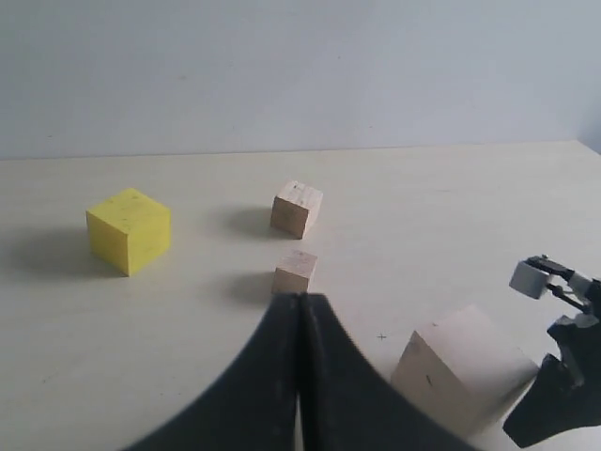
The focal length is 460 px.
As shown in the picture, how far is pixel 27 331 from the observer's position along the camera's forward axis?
427mm

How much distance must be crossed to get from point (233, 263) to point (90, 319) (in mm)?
160

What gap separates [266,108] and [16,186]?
35.0 centimetres

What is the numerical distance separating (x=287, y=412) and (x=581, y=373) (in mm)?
329

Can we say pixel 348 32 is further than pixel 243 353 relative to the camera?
Yes

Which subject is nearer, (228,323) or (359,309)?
(228,323)

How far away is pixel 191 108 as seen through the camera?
666 mm

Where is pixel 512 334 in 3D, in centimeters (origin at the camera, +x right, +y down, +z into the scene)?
(24.2, 14.7, 52.9)

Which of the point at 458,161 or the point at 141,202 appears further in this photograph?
the point at 458,161

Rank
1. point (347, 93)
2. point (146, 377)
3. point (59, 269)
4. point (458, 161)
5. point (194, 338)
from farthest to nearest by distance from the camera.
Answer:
point (458, 161), point (347, 93), point (59, 269), point (194, 338), point (146, 377)

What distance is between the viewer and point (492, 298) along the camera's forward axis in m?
0.570

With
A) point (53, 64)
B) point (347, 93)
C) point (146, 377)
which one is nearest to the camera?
point (146, 377)

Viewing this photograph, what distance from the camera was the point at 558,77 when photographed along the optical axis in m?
0.876

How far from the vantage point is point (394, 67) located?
0.736 metres

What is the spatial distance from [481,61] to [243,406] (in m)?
0.830

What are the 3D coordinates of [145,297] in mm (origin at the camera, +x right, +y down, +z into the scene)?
(-159, 96, 480)

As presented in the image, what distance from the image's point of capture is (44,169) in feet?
2.034

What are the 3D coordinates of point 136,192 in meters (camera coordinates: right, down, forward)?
(-0.181, -0.014, 0.520)

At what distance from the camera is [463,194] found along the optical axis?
2.488 feet

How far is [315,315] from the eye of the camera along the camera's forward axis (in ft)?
0.334

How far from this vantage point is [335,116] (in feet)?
2.489

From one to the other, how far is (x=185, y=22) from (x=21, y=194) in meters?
0.294

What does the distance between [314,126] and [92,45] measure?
0.342 metres
